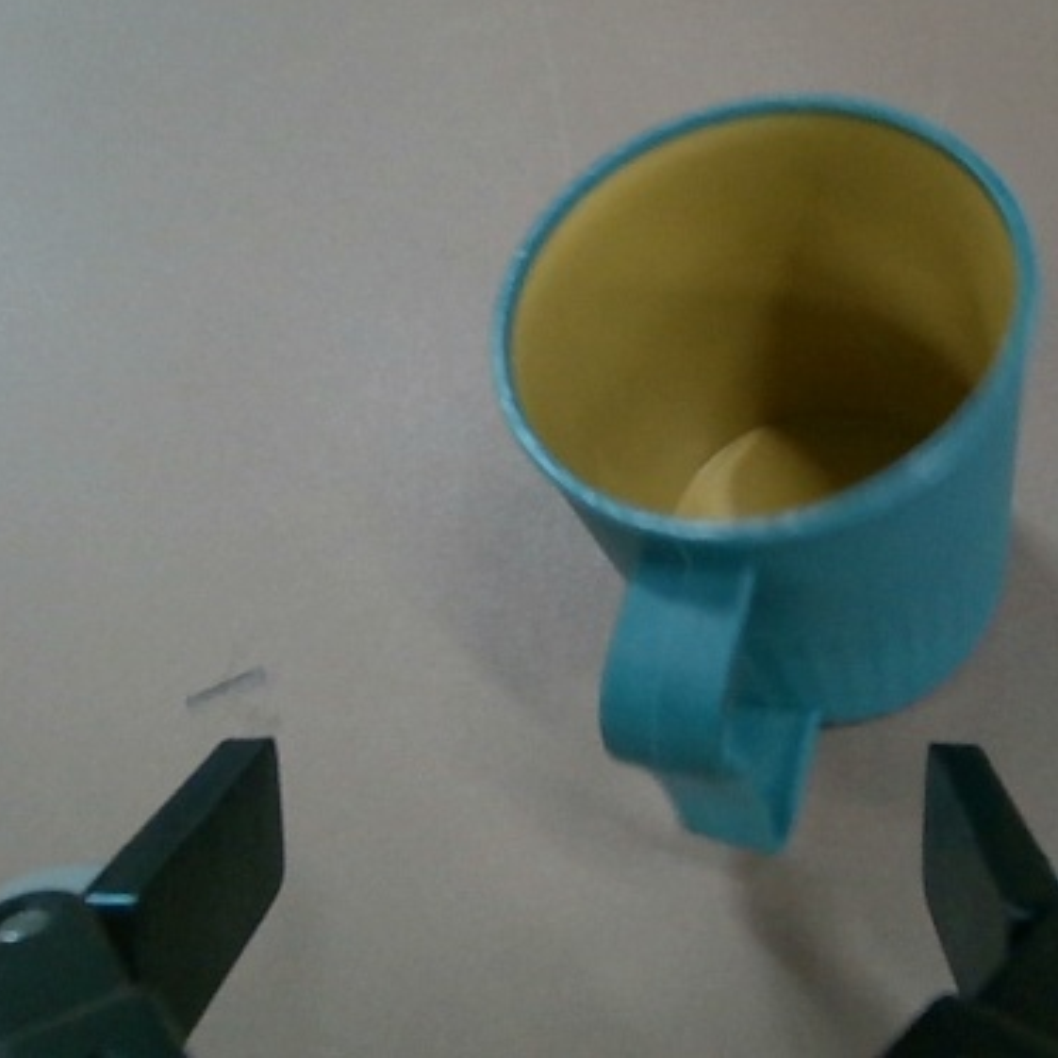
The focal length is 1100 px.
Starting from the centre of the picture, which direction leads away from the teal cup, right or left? left
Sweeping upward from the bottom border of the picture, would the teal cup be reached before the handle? no
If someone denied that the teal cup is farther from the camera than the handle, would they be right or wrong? wrong
